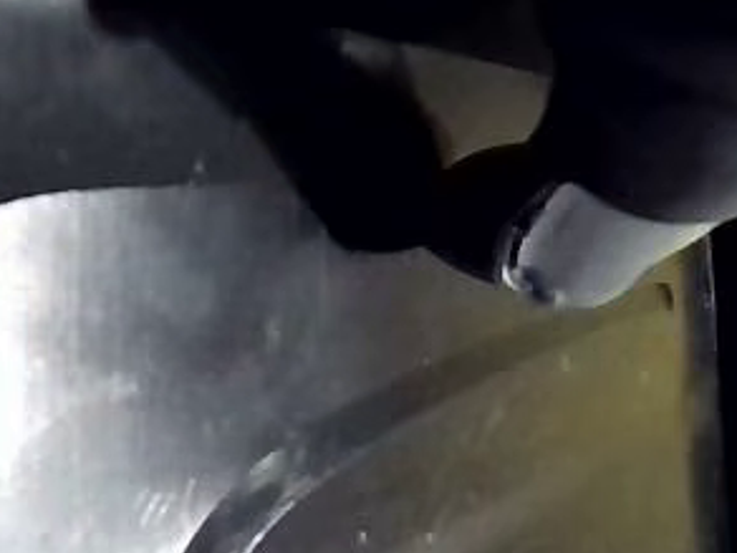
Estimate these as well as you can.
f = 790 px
Judging by depth only, is pixel (584, 546) nearer to the viewer than pixel (286, 165)? no
What is the depth value of pixel (258, 248) (inches)? Just the number. 3.5
How far does pixel (61, 253) lie from the point of view of this shot (inches)? Just the number. 2.8
Which is nearer to the camera, would you say: pixel (84, 54) or pixel (442, 94)? pixel (84, 54)
how far apart pixel (442, 94) and pixel (61, 253)
Report lengths in inches. Just the number. 2.3
What's the distance to pixel (112, 503) from the camera position (inches)? Just the number. 2.9
Compute the norm of the vector from pixel (112, 503) to pixel (584, 546). Report lengths in inches. Just the number. 3.7
